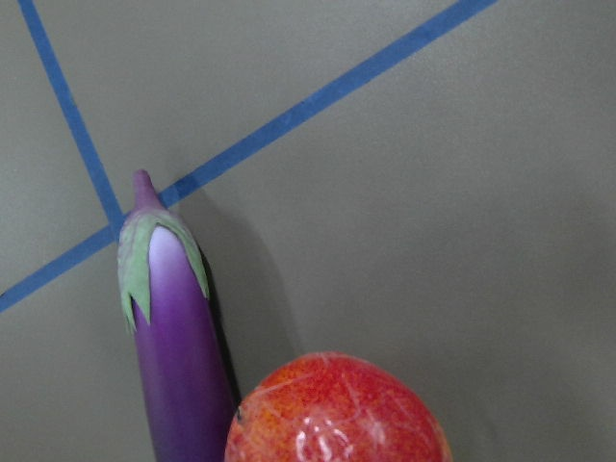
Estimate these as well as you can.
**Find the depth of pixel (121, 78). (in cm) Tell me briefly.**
Around 25.0 cm.

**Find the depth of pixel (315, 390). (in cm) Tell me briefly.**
Around 14.5 cm.

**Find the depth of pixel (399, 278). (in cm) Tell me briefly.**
Around 19.9 cm.

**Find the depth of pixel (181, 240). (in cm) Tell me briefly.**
Around 20.7 cm.

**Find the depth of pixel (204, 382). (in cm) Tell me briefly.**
Around 19.2 cm.

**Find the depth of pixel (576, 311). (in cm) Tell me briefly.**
Around 17.9 cm.

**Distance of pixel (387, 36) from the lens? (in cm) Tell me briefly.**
20.8 cm or so.

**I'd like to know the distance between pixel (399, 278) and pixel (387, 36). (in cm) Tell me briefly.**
I'd say 11.3 cm.

